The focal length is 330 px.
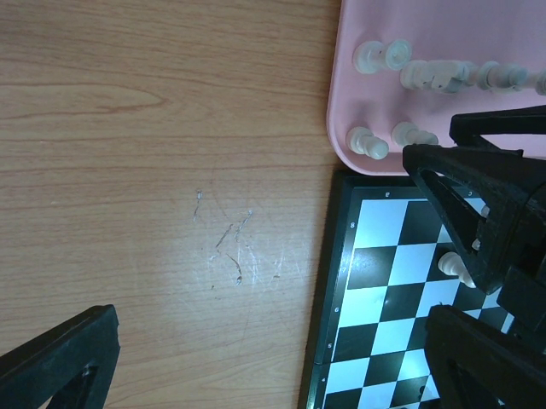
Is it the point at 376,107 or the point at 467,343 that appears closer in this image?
the point at 467,343

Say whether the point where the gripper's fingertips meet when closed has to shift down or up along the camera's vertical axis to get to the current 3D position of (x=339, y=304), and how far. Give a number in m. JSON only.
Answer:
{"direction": "down", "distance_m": 0.032}

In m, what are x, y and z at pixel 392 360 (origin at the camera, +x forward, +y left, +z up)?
(0.261, -0.097, -0.122)

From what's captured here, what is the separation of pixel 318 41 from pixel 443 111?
3.64 inches

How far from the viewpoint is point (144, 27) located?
0.503 ft

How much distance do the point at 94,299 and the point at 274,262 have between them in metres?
0.111

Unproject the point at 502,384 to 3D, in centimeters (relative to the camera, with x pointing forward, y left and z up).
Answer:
(6.6, -4.6, -3.6)

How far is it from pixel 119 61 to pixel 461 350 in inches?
6.83

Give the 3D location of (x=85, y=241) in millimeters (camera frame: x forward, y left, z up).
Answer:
(183, 101, -19)

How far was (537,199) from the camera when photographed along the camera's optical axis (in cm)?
10.8

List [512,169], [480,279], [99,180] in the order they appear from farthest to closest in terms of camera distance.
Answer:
[99,180], [480,279], [512,169]

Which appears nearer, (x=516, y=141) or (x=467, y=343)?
(x=467, y=343)

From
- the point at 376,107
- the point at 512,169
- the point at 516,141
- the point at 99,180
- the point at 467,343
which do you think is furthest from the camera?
the point at 516,141

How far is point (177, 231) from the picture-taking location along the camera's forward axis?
19.4cm

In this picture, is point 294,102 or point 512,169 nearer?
point 512,169

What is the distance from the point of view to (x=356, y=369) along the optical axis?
255mm

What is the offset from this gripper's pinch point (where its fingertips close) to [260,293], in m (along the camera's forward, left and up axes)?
(0.130, 0.007, -0.025)

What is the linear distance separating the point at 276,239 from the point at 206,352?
0.316 feet

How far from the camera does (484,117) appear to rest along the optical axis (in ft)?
0.562

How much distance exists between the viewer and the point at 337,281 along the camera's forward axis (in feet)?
0.714

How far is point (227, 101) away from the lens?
175 mm

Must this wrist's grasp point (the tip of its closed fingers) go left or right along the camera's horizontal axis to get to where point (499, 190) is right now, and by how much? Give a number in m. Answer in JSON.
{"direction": "right", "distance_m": 0.082}

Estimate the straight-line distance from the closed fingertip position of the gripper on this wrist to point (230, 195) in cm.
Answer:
11.0

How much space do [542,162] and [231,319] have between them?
0.190 meters

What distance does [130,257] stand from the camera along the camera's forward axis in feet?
0.632

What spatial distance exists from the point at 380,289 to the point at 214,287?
113mm

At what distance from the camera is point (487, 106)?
214mm
